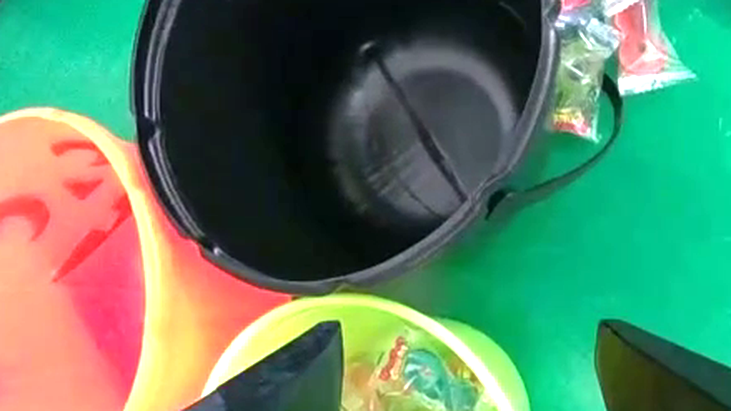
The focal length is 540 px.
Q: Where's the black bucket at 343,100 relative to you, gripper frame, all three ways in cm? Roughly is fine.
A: 6cm left, 3cm up and 25cm forward.
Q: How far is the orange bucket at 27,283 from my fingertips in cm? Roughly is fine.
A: Around 33cm.
